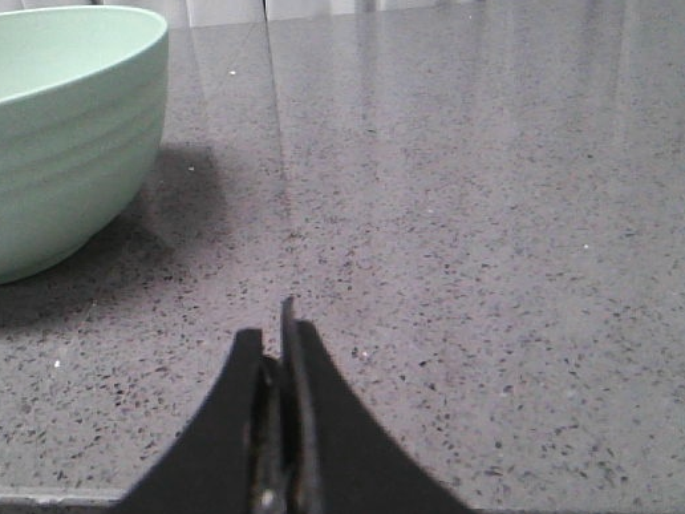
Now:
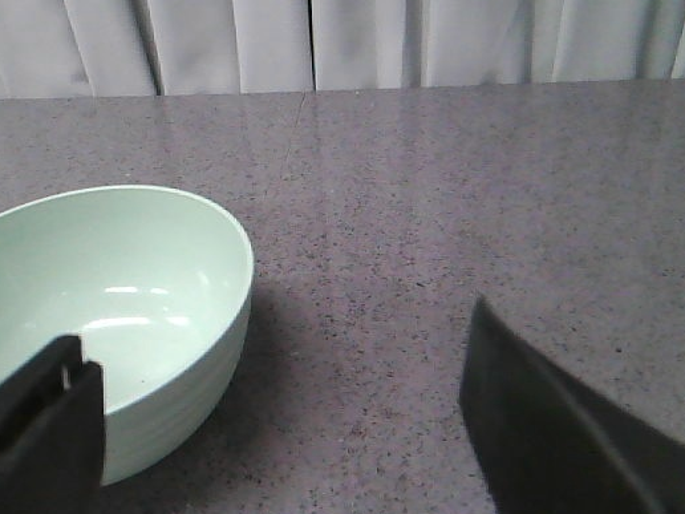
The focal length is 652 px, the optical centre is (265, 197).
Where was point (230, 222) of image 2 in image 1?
[148, 14]
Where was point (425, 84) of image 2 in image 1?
[380, 8]
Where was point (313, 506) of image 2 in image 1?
[243, 294]
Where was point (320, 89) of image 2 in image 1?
[272, 18]
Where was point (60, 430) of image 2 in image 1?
on the gripper
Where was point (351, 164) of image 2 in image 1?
[301, 62]
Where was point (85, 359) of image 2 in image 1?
on the gripper
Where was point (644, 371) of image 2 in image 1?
[619, 171]
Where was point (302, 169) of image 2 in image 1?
[248, 69]
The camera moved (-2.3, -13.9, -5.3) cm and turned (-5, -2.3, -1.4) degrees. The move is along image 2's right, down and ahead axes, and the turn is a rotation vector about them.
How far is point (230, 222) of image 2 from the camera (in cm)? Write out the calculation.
In image 1: (148, 14)
Lens distortion: small
With the camera's turn undone = (148, 14) rotated by (5, 2.3, 1.4) degrees = (177, -50)
Shift in y = -50 − 222 = -272 px
Pixels from centre = -50 − 197 = -247 px
Depth = (focal length × move down − pixels from centre × move ahead) / shift = (652 × (-13.9) − (-247) × (-5.3)) / (-272) = (-9062.8 − 1309.1) / (-272) = -10371.9 / (-272) = 38.1 cm
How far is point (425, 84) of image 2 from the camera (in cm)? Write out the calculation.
In image 1: (380, 8)
Lens distortion: small
With the camera's turn undone = (380, 8) rotated by (5, 2.3, 1.4) degrees = (417, -54)
Shift in y = -54 − 84 = -138 px
Pixels from centre = -54 − 197 = -251 px
Depth = (focal length × move down − pixels from centre × move ahead) / shift = (652 × (-13.9) − (-251) × (-5.3)) / (-138) = (-9062.8 − 1330.3) / (-138) = -10393.1 / (-138) = 75.3 cm
